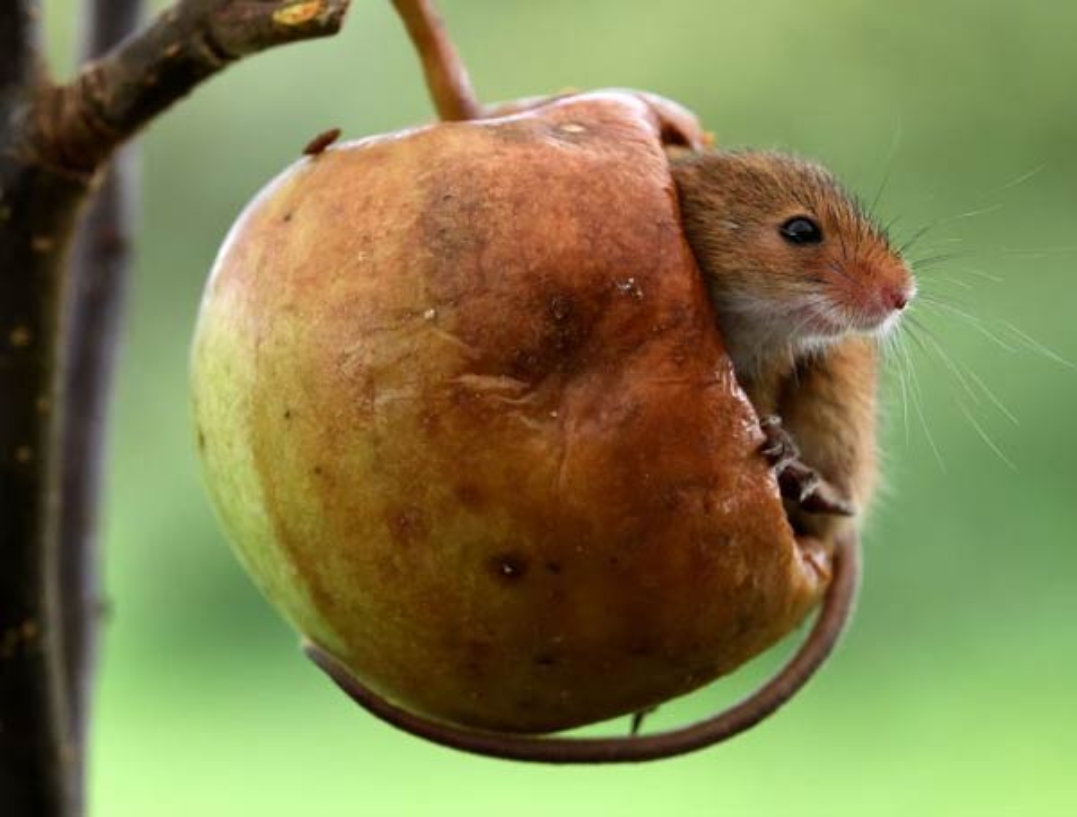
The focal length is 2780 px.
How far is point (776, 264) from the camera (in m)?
0.280
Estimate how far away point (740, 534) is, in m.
0.261
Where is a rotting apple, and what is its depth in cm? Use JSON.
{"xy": [494, 421], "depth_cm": 25.5}
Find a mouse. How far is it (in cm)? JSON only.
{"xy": [799, 315], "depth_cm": 27.9}
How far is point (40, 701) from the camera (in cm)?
29.9
